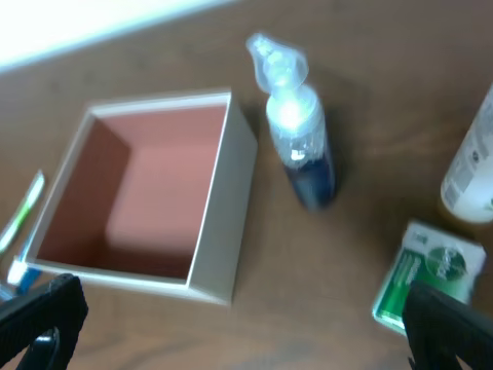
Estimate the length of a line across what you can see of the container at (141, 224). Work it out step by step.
Actual size ≈ 20.6 cm
Edge pixels: (60, 169), (247, 202)
Size in pixels = sqrt((247 - 60)^2 + (202 - 169)^2) = 190 px
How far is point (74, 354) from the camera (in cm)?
36.0
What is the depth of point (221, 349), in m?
0.312
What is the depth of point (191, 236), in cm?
37.1
